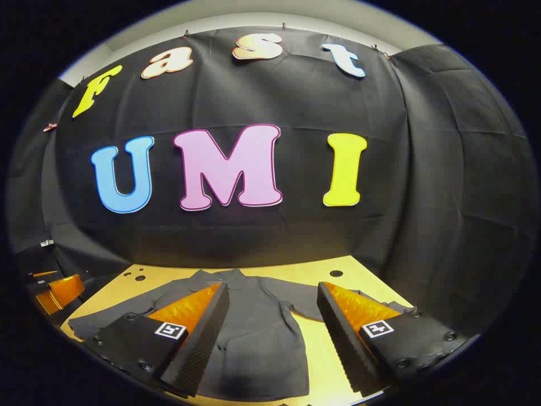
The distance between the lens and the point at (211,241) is 65.1cm.
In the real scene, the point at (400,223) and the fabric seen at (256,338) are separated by 83.0cm, point to point.
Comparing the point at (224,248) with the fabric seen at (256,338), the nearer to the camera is the fabric seen at (256,338).
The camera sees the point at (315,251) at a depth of 75.1cm.
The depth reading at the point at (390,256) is 74.1cm.
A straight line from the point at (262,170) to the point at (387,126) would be 64.8cm long.
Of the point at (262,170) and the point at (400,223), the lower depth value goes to the point at (262,170).
